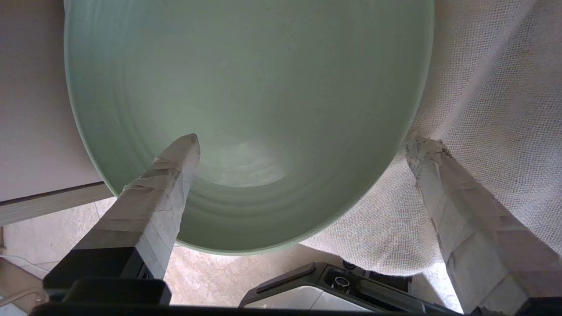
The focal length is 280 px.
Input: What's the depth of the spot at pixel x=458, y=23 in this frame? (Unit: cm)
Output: Close to 10.7 cm.
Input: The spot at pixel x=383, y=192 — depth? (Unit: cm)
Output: The camera is 14.4 cm from the spot at pixel x=383, y=192.
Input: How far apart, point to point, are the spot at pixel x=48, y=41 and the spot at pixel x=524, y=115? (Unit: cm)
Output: That's roughly 25.4 cm.
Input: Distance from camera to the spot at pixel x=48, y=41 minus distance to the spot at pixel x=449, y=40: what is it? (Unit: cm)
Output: 6.5 cm farther.
